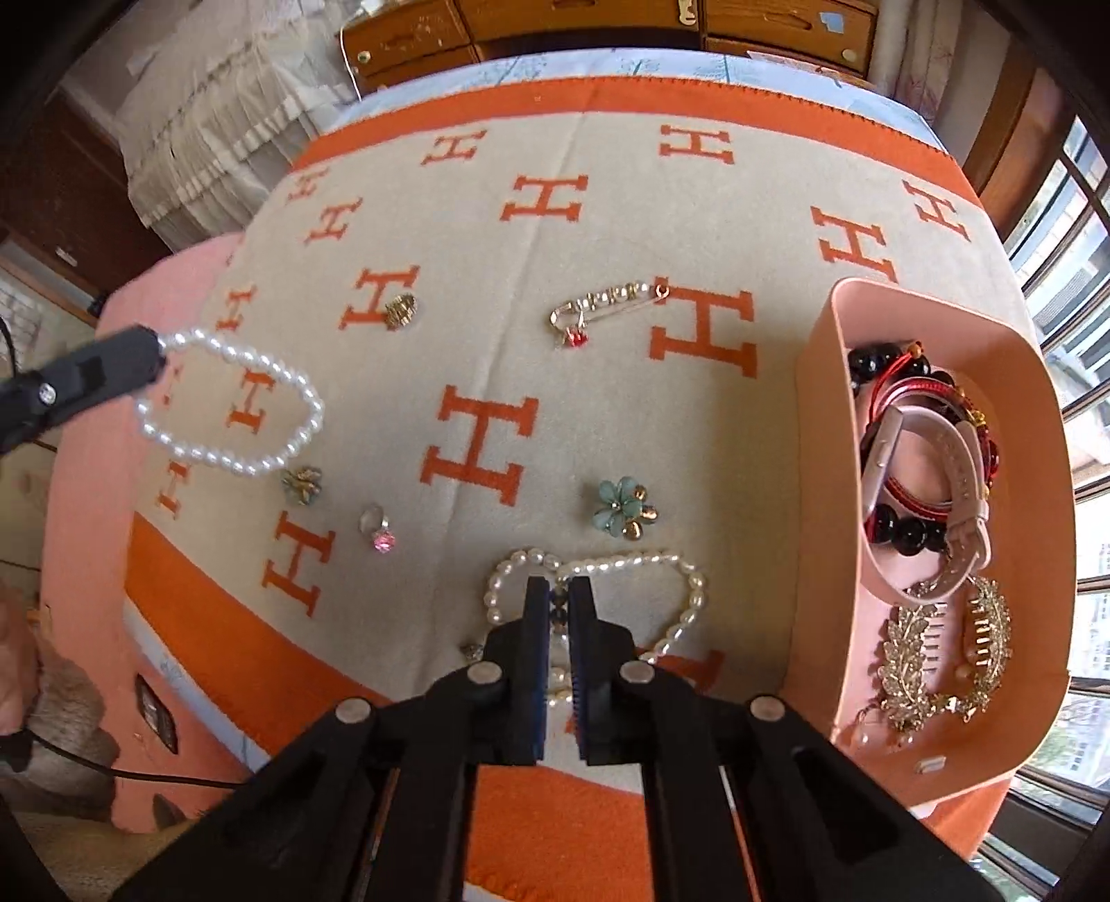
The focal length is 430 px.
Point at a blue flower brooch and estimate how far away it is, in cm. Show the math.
Location: (624, 511)
Edge pixels: (620, 537), (633, 478)
Apparent size = √((633 − 620)² + (537 − 478)²) = 60 px
Actual size ≈ 2.2 cm
Distance from the camera = focal length × actual size / apparent size = 430 × 2.2 / 60 = 15.8 cm
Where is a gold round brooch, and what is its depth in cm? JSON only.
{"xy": [401, 309], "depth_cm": 19.7}
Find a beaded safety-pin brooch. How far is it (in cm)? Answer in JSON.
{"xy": [603, 302], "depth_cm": 17.6}
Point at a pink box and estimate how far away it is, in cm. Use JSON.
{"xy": [818, 452], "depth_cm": 12.5}
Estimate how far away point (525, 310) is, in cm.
18.5
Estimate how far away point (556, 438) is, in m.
0.167
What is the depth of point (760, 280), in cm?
16.4
